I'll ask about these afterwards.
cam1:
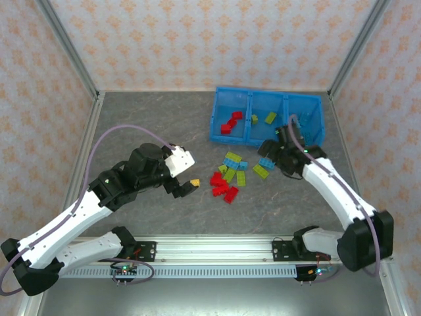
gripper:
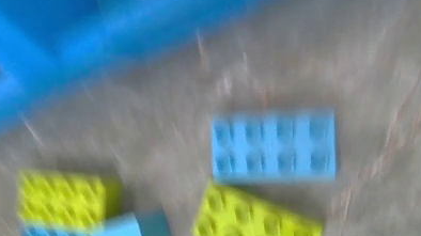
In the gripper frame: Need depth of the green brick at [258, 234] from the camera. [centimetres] Its depth is about 21.5 cm.
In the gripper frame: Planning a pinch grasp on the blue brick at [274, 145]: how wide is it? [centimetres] 3.4 cm, roughly.
